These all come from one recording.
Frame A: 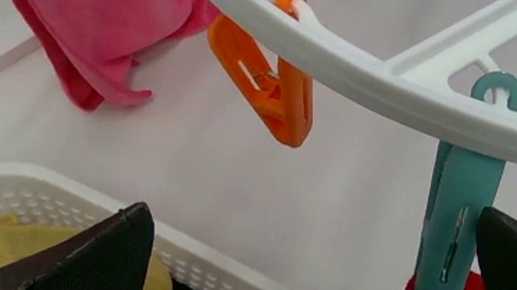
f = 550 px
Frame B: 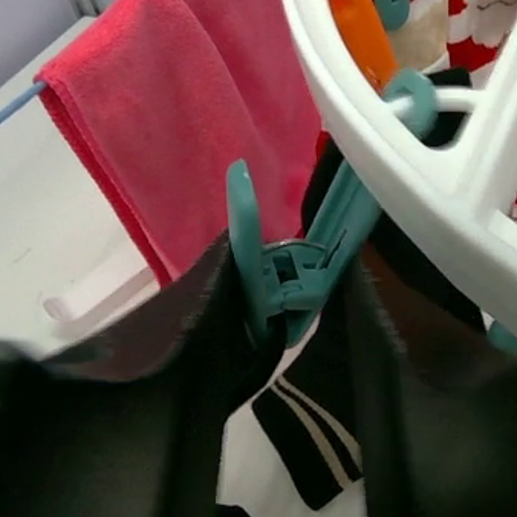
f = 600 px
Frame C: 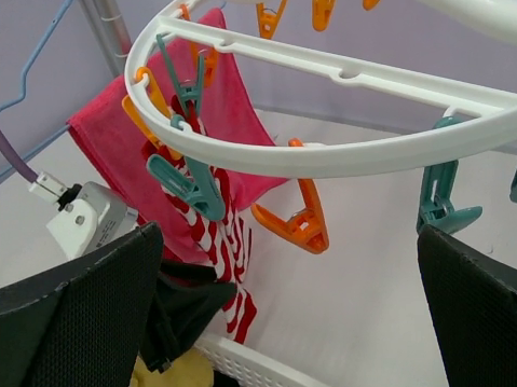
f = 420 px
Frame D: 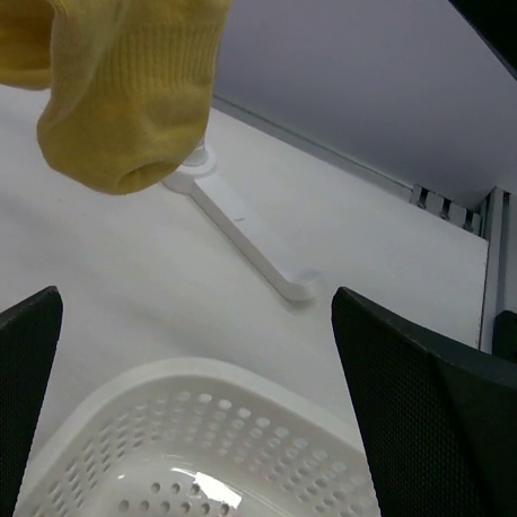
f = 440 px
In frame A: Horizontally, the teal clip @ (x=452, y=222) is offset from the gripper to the right.
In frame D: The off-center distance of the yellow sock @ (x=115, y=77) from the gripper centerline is 0.026 meters left.
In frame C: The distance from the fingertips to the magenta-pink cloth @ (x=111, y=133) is 0.333 meters.
